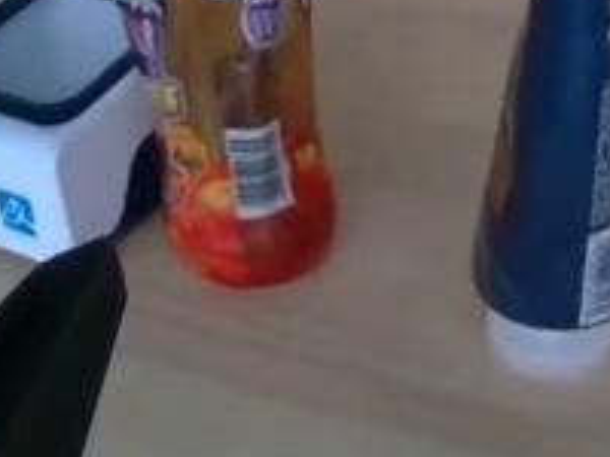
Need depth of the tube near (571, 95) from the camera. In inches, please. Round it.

10

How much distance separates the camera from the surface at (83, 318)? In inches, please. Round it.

4

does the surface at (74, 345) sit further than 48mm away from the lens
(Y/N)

Y

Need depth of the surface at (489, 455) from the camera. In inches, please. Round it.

12

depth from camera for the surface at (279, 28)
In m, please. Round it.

0.33

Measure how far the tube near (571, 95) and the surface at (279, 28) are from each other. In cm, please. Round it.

11

